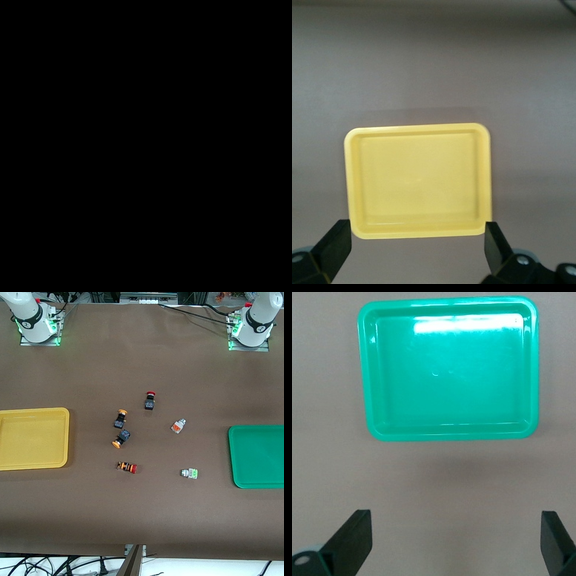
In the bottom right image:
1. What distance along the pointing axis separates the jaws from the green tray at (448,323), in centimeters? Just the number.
40.3
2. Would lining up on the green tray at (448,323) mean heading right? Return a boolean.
false
